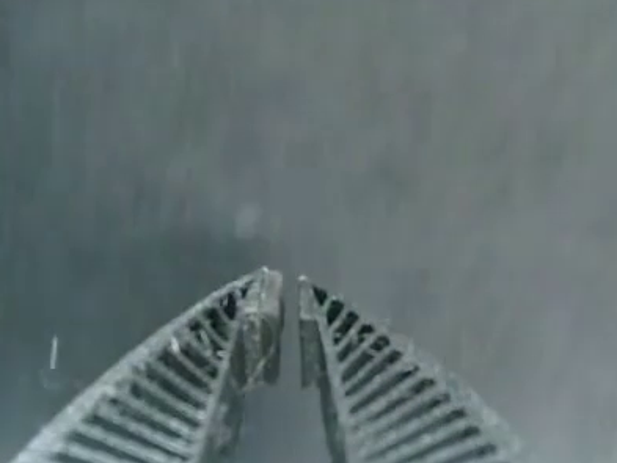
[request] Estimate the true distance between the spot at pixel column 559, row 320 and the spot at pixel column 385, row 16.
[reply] About 0.073 m, straight-line.
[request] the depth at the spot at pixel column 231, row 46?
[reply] That's 0.148 m.
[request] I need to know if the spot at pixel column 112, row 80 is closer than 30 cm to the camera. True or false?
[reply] True.
